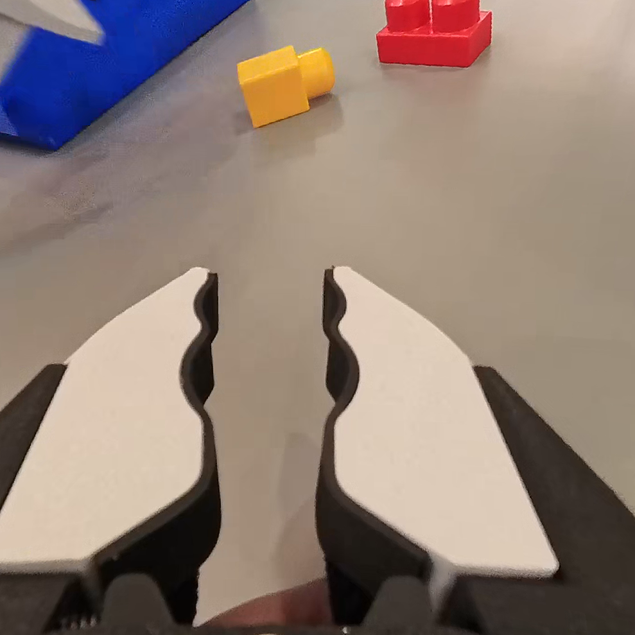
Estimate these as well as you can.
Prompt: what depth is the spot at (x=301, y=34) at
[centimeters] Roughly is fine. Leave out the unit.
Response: 42

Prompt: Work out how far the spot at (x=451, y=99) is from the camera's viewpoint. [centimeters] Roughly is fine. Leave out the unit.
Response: 30

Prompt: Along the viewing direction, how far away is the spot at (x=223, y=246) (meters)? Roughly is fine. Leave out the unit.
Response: 0.27

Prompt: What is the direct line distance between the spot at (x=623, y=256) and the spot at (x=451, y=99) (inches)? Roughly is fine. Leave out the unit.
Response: 6

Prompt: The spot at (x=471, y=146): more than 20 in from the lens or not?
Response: No

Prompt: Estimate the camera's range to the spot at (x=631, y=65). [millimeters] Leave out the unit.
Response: 284

